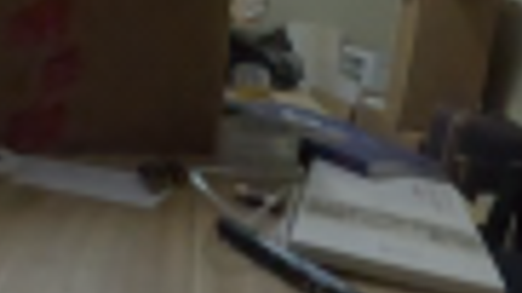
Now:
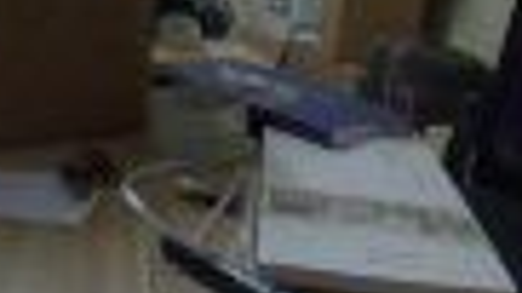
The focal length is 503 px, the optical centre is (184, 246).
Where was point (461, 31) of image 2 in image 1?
[519, 105]
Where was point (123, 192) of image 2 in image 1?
[189, 192]
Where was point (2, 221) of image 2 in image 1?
[87, 199]
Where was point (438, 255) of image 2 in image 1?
[441, 256]
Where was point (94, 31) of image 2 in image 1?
[178, 62]
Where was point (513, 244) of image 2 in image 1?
out of view
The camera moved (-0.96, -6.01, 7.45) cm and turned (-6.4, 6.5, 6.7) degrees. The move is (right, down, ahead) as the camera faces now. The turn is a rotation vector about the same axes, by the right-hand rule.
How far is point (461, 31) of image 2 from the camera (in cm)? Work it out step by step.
In image 1: (519, 105)
Lens distortion: too large to triangulate
Depth by eye ≈ 168.1 cm
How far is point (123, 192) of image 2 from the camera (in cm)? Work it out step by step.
In image 1: (189, 192)
Lens distortion: small
Without the rotation = (189, 192) rotated by (6.4, -6.5, -6.7) degrees = (122, 137)
Parallax in y = 137 − 192 = -55 px
Pixels from centre = 137 − 246 = -109 px
Depth = (focal length × move down − pixels from centre × move ahead) ÷ parallax = (503 × (-6.01) − (-109) × 7.45) ÷ (-55) = (-3023.03 − (-812.05)) ÷ (-55) = -2210.98 ÷ (-55) = 40.2 cm
